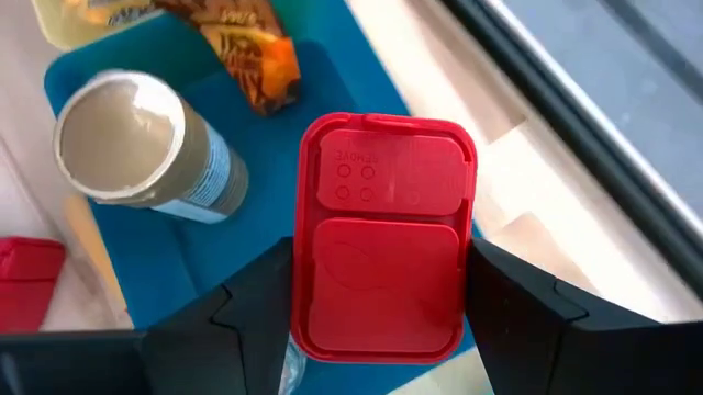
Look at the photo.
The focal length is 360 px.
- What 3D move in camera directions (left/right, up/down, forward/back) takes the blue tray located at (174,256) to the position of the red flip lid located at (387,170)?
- right by 13.5 cm / up by 5.0 cm / back by 16.0 cm
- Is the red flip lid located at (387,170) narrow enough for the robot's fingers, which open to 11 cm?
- yes
